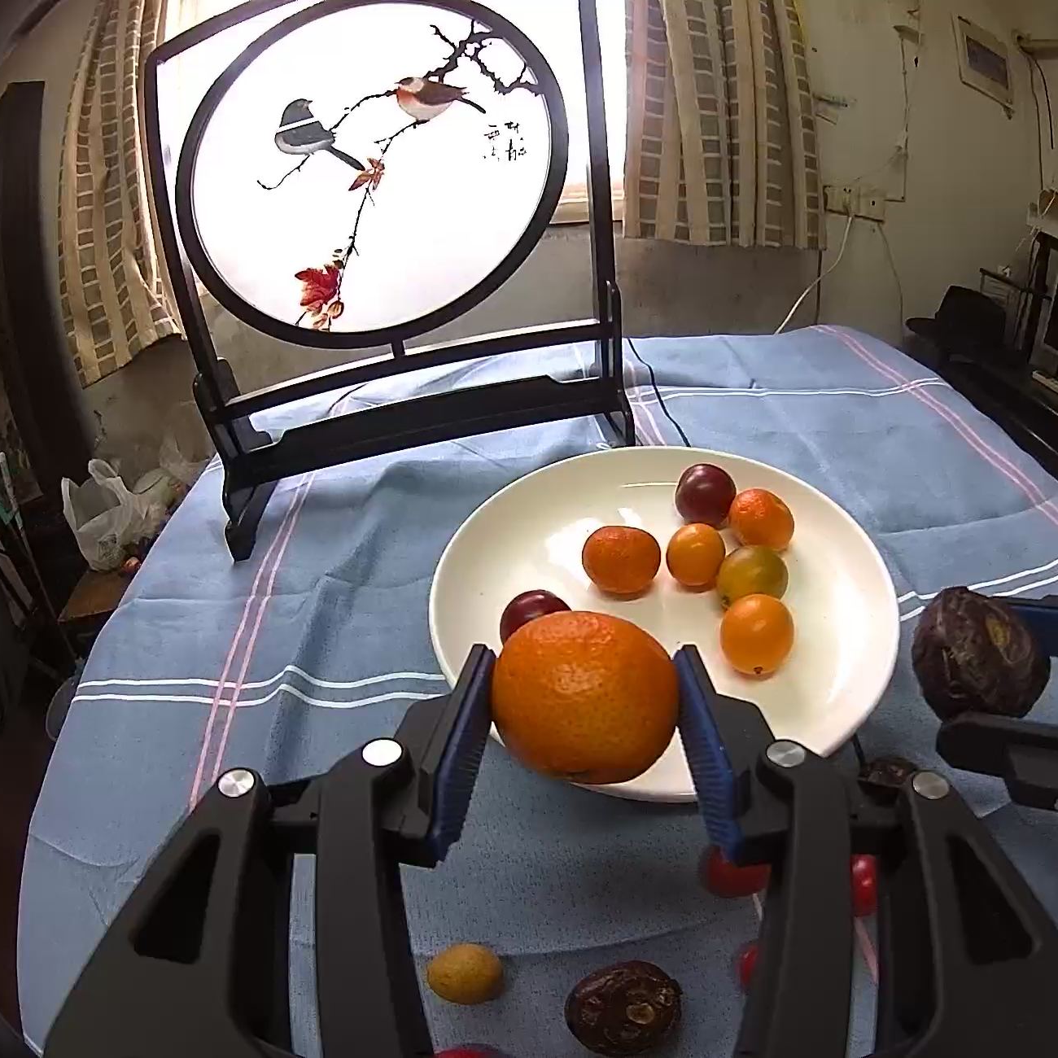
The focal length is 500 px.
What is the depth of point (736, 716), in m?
0.089
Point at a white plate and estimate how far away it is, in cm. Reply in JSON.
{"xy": [523, 538], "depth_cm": 32.1}
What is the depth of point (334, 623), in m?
0.283
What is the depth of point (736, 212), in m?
0.774
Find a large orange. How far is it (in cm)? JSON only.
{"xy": [587, 688], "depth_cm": 9.8}
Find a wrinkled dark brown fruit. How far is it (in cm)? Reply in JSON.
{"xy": [976, 655], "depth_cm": 9.0}
